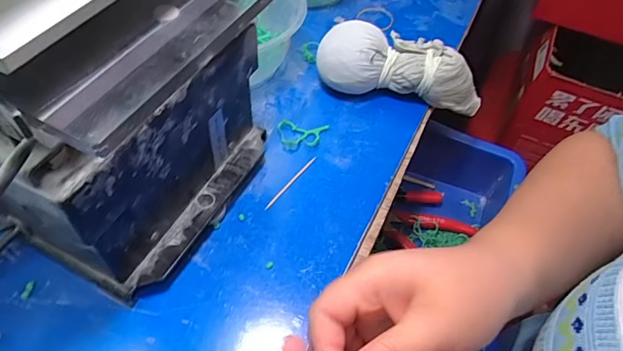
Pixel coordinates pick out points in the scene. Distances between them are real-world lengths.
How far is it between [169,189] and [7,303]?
0.397 feet

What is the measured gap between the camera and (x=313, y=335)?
226 mm

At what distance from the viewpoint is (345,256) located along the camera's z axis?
0.30 m

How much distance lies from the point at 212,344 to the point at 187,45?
0.17 meters

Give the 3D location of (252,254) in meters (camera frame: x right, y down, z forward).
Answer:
(-0.040, 0.053, 0.302)

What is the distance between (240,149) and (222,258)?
0.277ft

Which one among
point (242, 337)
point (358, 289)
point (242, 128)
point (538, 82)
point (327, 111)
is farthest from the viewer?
point (538, 82)

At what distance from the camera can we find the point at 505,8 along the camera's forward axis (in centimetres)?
85.8

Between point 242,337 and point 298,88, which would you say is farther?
point 298,88

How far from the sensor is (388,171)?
0.35 m

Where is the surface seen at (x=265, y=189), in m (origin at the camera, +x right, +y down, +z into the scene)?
(-0.034, 0.010, 0.333)

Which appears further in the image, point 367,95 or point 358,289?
point 367,95

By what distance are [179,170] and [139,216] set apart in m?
0.04

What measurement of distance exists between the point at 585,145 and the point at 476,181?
0.524 ft

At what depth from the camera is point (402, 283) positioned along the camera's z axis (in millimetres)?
225

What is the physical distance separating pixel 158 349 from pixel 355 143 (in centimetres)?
20.6

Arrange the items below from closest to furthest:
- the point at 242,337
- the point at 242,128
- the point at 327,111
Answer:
the point at 242,337, the point at 242,128, the point at 327,111

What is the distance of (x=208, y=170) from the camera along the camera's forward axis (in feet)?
1.02

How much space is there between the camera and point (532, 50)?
668mm

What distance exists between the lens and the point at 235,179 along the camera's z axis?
1.052 ft

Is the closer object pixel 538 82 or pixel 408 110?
pixel 408 110

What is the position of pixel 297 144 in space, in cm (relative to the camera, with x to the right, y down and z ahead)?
(-1.1, -2.5, 35.9)

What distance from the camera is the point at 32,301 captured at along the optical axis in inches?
10.86
